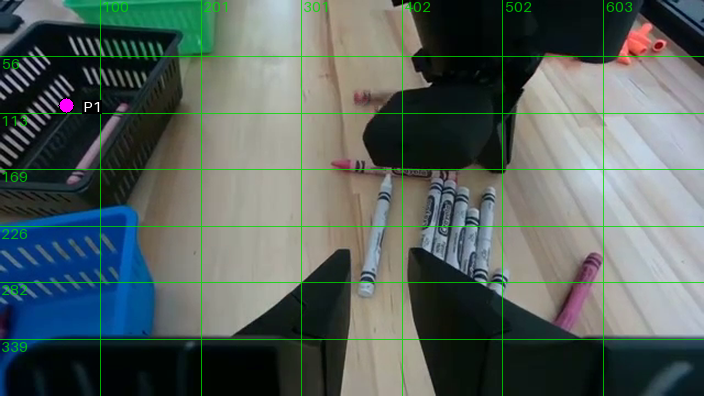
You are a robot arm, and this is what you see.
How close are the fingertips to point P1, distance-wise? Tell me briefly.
The gap from the gripper tips to point P1 is around 30.9 centimeters.
